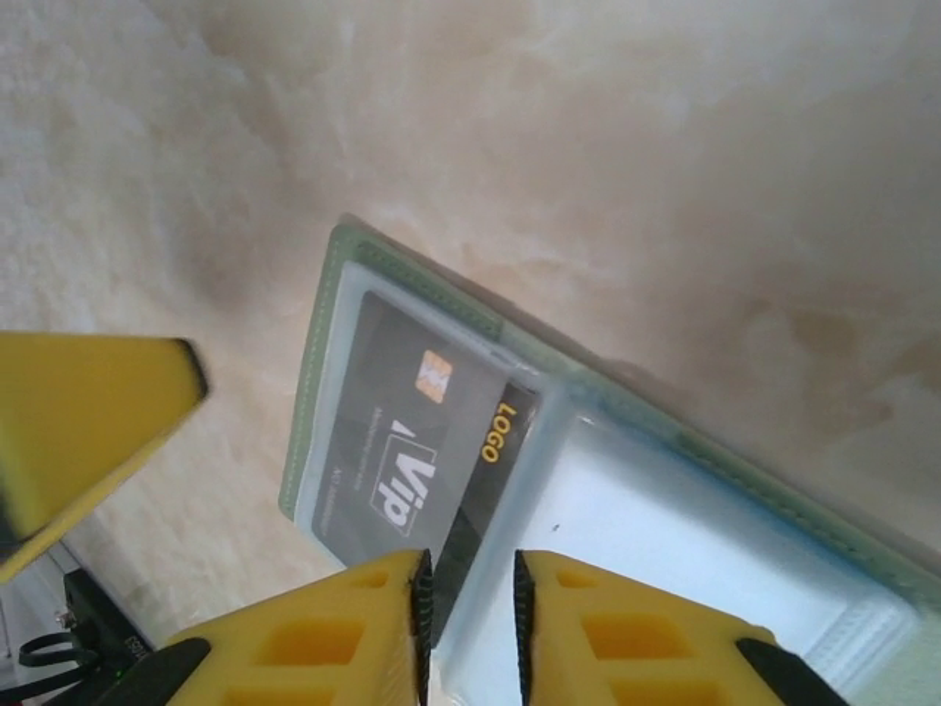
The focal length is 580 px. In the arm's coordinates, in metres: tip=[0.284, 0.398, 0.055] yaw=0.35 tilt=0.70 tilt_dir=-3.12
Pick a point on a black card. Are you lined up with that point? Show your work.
Black card: at (394, 458)
Spot straight below the gripper: (579, 495)
Error right in the picture: about -0.057 m
Error up in the picture: about -0.007 m (measured parallel to the ground, though from here the point appears above the landing spot)
Picture right, in the arm's axes = (cos(yaw), sin(yaw)) = (cos(0.35), sin(0.35)) = (0.939, 0.343)
Picture up, in the arm's axes = (-sin(yaw), cos(yaw)) = (-0.343, 0.939)
Move = error right * picture right + error up * picture up = -0.057 * (0.939, 0.343) + (-0.007) * (-0.343, 0.939) = (-0.051, -0.026) m
Target = tip + move = (0.284, 0.398) + (-0.051, -0.026) = (0.233, 0.372) m
Distance to move = sqrt((-0.051)^2 + (-0.026)^2) = 0.057 m
Lined up (within 0.02 m)? 0.057 >= 0.02, so no
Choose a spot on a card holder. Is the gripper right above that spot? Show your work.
Card holder: at (316, 369)
Spot straight below the gripper: (579, 495)
Error right in the picture: about -0.093 m
Error up in the picture: about 0.011 m
Picture right, in the arm's axes = (cos(yaw), sin(yaw)) = (cos(0.35), sin(0.35)) = (0.939, 0.343)
Picture up, in the arm's axes = (-sin(yaw), cos(yaw)) = (-0.343, 0.939)
Move = error right * picture right + error up * picture up = -0.093 * (0.939, 0.343) + 0.011 * (-0.343, 0.939) = (-0.091, -0.022) m
Target = tip + move = (0.284, 0.398) + (-0.091, -0.022) = (0.193, 0.376) m
Distance to move = sqrt((-0.091)^2 + (-0.022)^2) = 0.094 m
Lined up (within 0.02 m)? 0.094 >= 0.02, so no
